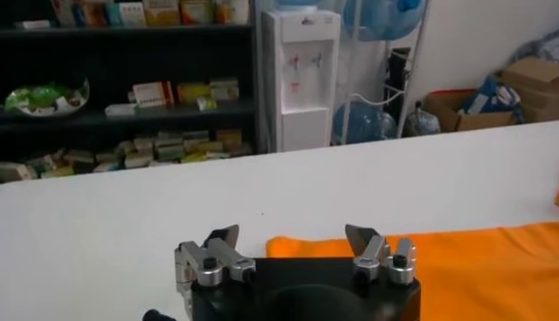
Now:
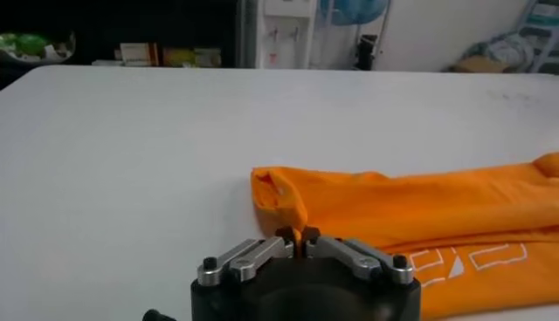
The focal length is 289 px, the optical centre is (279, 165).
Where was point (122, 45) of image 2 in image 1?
[135, 87]
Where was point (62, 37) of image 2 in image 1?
[76, 84]
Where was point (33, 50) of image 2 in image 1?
[46, 102]
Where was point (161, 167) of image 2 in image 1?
out of view
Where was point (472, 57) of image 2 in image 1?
[524, 59]
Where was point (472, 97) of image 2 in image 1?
out of view
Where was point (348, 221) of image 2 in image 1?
out of view
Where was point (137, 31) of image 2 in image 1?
[150, 70]
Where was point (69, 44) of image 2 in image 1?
[83, 91]
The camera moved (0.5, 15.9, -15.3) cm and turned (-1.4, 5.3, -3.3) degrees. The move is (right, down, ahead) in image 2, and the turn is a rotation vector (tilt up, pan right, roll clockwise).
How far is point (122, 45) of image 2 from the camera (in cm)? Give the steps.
Match in image 1: (135, 87)
Lens distortion: small
Without the rotation = (135, 87) rotated by (1.4, -5.3, 3.3) degrees = (104, 66)
Shift in y = 66 − 45 = 21 px
Pixels from centre = 66 − 165 = -99 px
Depth = (focal length × move down − pixels from centre × move ahead) / shift = (289 × 15.9 − (-99) × (-15.3)) / 21 = (4595.1 − 1514.7) / 21 = 3080.4 / 21 = 146.7 cm
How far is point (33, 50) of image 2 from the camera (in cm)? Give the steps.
Match in image 1: (46, 102)
Lens distortion: small
Without the rotation = (46, 102) rotated by (1.4, -5.3, 3.3) degrees = (1, 73)
Shift in x = 1 − 33 = -32 px
Pixels from centre = 1 − 279 = -278 px
Depth = (focal length × move right − pixels from centre × move ahead) / shift = (289 × 0.5 − (-278) × (-15.3)) / (-32) = (144.5 − 4253.4) / (-32) = -4108.9 / (-32) = 128.4 cm
